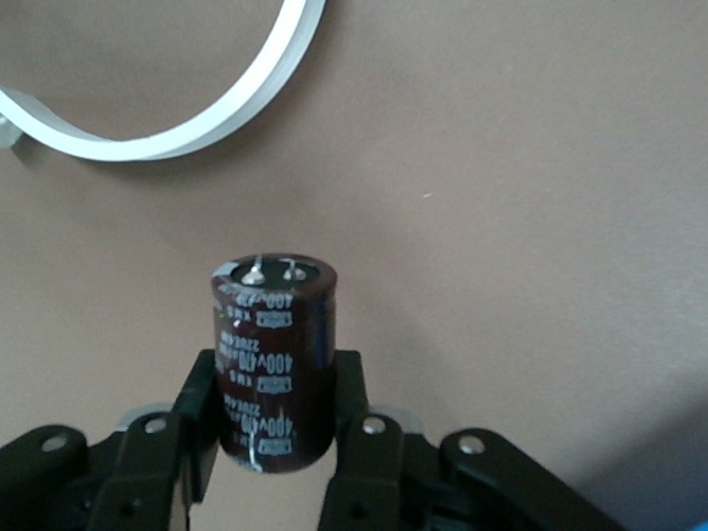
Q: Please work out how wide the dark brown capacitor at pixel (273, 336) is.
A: 27 mm
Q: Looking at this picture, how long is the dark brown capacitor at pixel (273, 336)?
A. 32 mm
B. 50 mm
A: B
